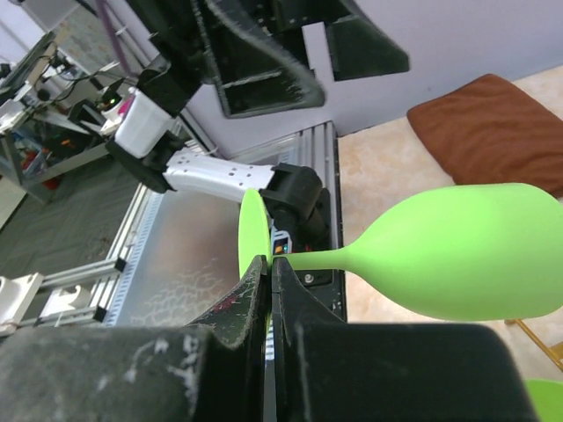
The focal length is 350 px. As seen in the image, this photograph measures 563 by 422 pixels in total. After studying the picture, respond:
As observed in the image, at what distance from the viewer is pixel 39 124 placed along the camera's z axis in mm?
3008

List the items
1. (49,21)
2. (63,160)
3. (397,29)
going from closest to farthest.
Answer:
(397,29)
(49,21)
(63,160)

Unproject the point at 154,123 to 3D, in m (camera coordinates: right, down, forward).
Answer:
(-0.173, -0.123, 0.468)

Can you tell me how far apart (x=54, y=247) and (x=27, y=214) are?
1.082 metres

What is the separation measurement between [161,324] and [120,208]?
7.307ft

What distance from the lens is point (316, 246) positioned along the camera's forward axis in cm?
57.0

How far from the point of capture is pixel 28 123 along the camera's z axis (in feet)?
10.118

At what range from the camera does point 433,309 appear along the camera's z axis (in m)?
0.172

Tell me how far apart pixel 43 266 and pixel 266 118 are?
2604mm

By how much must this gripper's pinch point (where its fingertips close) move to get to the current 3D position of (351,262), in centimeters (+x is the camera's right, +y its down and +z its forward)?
(4.0, 0.5, 3.0)

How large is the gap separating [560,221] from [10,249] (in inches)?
154.63

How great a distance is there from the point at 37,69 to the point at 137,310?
1.585ft

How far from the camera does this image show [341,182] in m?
0.652

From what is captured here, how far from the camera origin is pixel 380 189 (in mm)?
601

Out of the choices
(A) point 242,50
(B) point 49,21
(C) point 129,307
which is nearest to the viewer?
(A) point 242,50

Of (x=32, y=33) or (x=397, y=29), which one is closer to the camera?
(x=397, y=29)

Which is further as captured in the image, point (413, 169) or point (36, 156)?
point (36, 156)

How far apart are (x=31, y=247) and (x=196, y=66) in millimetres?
3308

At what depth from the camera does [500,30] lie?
1.998 ft

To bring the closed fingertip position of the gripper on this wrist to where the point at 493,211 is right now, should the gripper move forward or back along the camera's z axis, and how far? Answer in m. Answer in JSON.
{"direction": "forward", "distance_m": 0.021}

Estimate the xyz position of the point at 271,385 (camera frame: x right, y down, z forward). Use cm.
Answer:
(-0.2, 4.2, 8.5)

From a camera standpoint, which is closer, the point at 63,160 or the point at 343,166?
the point at 343,166

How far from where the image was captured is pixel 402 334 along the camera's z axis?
0.034 meters

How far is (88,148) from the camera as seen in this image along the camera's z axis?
3001 mm

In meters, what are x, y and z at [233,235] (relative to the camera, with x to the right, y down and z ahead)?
(-0.095, 0.042, 0.689)

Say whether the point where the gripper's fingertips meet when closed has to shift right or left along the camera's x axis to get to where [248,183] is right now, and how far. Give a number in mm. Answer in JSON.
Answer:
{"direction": "left", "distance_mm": 45}

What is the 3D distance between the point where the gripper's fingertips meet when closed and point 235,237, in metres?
0.540
